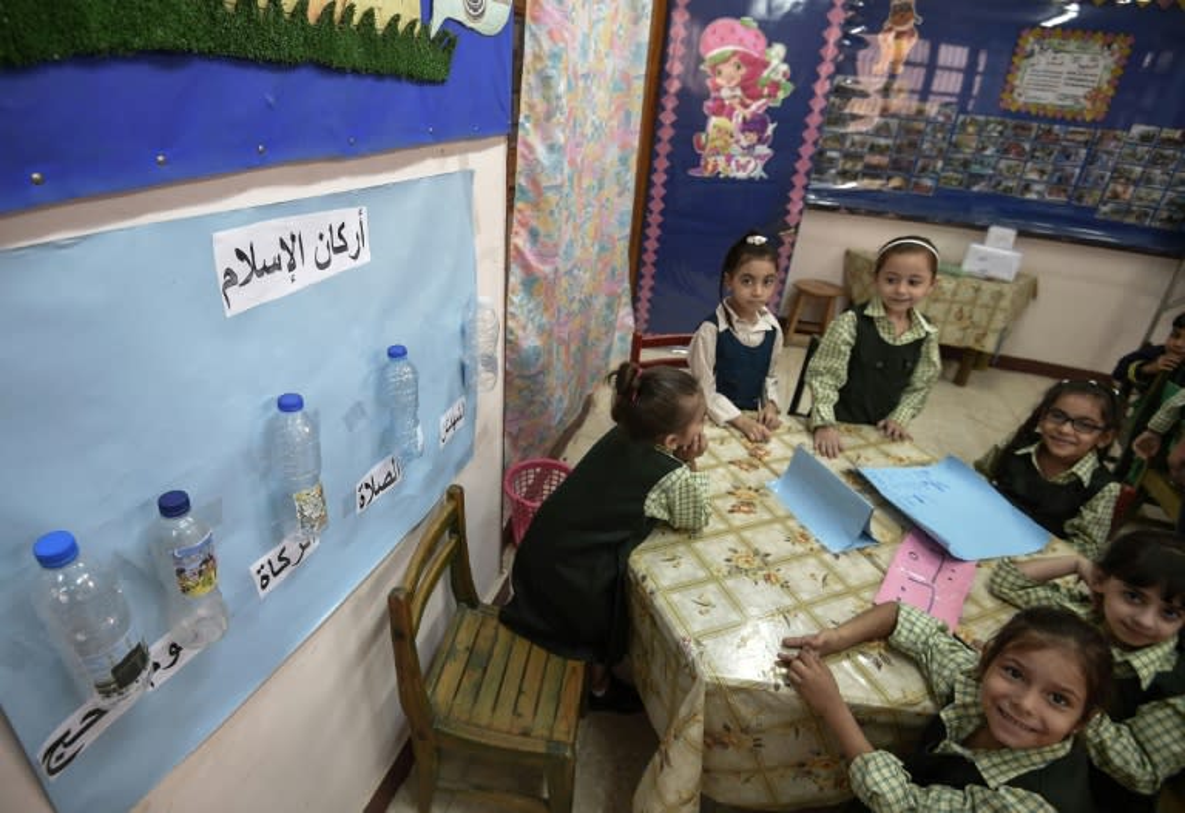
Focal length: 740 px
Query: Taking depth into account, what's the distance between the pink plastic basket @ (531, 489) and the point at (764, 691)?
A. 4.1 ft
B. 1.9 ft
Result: A
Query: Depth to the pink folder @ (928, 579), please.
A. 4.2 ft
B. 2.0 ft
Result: A
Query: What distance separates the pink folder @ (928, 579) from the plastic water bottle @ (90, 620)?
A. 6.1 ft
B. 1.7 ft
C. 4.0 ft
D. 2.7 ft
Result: C
